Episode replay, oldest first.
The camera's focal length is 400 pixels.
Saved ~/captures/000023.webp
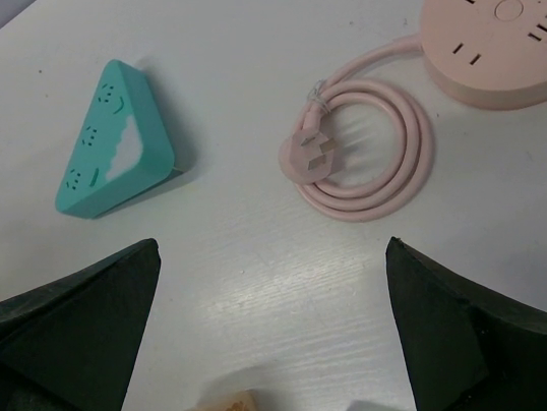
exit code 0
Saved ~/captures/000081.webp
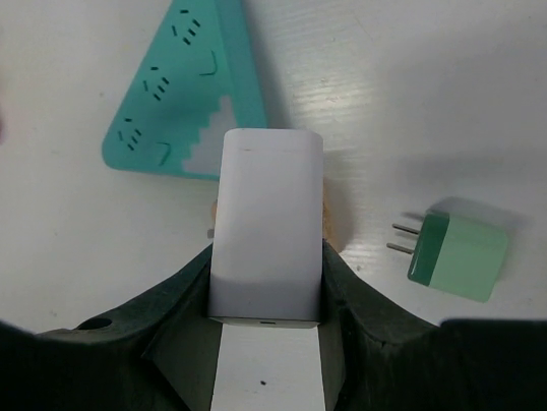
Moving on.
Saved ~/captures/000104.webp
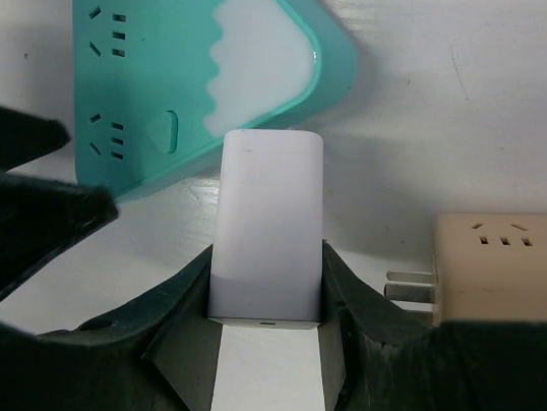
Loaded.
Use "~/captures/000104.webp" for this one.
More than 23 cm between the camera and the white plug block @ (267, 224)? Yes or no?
No.
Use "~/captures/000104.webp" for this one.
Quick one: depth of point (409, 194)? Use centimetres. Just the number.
16.9
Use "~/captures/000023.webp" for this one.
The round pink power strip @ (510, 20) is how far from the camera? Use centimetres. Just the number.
22.4
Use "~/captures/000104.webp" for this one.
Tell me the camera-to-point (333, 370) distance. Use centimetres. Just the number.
8.3
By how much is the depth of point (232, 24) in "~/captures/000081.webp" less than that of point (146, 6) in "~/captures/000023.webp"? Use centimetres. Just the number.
16.4
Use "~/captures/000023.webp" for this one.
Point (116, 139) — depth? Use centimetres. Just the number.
33.6
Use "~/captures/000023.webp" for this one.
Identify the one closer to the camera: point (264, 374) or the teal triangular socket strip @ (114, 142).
point (264, 374)
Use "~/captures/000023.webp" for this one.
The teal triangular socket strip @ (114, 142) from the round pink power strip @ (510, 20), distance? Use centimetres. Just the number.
29.7
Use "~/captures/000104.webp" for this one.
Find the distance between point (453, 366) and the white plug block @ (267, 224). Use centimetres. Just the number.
8.1
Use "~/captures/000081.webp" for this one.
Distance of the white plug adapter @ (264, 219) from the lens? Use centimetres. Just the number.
11.5
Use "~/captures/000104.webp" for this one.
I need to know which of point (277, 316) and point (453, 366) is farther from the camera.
point (277, 316)
